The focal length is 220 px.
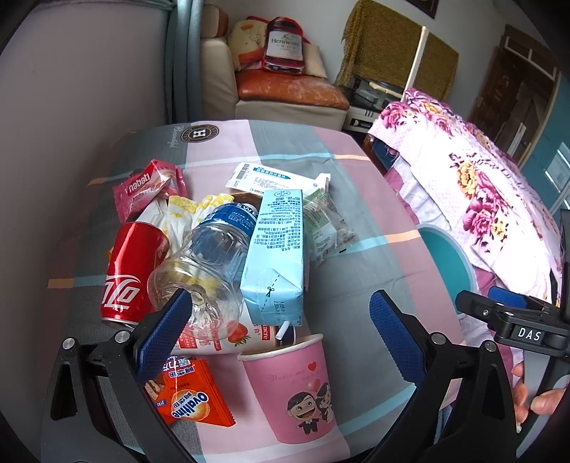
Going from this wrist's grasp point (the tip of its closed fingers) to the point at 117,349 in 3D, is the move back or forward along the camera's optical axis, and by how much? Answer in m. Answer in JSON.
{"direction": "back", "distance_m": 0.077}

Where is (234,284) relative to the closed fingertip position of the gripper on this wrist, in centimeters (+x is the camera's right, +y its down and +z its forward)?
(-2.9, 0.1, 1.3)

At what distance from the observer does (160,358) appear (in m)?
0.067

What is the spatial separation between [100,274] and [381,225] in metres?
0.407

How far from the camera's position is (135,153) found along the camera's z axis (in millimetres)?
352

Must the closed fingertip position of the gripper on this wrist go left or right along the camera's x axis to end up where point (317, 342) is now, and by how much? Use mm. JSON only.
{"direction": "right", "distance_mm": 29}

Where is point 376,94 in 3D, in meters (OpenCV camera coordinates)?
(0.800, -1.131, 1.413)

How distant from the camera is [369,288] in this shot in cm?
25.3

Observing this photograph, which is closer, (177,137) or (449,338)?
(449,338)

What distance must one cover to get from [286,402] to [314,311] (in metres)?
0.117

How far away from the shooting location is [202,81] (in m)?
0.820

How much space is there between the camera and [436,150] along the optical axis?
0.534 metres

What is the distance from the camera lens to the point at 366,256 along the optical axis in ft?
0.925

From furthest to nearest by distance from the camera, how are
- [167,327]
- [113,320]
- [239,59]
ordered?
[239,59] → [113,320] → [167,327]

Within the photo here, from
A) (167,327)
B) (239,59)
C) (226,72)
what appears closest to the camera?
(167,327)

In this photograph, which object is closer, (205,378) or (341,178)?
(205,378)

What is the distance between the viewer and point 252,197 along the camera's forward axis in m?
0.265

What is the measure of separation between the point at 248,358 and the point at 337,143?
0.470 m

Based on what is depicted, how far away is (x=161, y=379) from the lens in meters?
0.126

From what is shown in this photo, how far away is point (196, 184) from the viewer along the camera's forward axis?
317mm

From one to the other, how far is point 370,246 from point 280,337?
0.208m

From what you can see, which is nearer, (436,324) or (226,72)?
(436,324)

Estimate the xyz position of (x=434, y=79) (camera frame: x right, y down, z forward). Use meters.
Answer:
(1.445, -1.418, 1.266)

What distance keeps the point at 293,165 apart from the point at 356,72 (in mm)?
1620

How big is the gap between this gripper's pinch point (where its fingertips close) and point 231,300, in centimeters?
3.5

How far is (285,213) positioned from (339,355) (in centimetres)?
15.8

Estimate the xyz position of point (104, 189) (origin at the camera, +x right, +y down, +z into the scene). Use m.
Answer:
(-0.299, -0.073, 0.284)
